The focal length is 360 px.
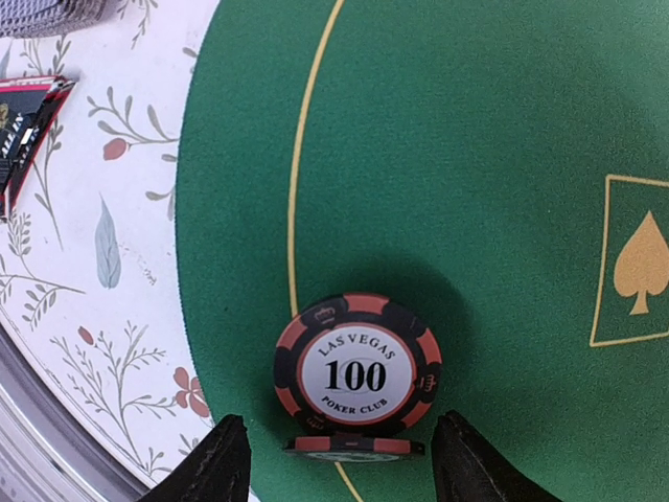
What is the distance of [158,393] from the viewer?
0.359 feet

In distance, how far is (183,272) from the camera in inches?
3.93

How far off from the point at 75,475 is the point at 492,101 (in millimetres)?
242

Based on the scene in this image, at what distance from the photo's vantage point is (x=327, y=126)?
91mm

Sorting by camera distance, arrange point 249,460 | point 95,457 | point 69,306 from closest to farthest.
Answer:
point 249,460 → point 69,306 → point 95,457

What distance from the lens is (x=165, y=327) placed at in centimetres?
10.5

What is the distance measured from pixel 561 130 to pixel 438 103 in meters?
0.039

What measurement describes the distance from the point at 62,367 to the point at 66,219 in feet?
0.208

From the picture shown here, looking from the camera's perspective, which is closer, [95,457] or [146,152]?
[146,152]

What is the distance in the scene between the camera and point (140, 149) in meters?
0.098

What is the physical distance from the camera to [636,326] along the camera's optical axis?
0.300 ft

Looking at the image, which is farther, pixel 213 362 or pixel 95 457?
pixel 95 457

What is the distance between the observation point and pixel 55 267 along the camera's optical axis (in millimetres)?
106

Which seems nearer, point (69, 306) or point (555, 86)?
point (555, 86)

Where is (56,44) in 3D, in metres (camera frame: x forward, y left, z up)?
(0.094, 0.110, 0.080)

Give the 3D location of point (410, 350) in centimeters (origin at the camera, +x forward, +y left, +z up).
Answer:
(7.6, -1.6, -2.3)

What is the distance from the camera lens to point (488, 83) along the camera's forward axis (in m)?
0.086

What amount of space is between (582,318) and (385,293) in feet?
0.215

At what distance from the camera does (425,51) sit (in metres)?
0.086

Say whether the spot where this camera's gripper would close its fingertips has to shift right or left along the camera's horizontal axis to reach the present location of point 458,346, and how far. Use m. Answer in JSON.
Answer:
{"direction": "right", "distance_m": 0.034}

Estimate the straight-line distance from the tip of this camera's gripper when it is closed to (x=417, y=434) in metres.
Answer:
0.026

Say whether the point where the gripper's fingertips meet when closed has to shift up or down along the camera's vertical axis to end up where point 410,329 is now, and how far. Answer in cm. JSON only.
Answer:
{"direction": "up", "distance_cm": 3.4}

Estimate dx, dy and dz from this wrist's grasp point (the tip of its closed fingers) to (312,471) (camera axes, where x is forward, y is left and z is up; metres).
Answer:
(0.014, 0.010, -0.025)

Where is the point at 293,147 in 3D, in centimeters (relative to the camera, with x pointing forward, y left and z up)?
(9.3, 1.2, 2.7)

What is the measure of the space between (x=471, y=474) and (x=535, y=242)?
64 mm

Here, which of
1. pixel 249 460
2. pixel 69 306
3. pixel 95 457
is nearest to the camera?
pixel 249 460

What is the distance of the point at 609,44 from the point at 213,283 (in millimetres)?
149
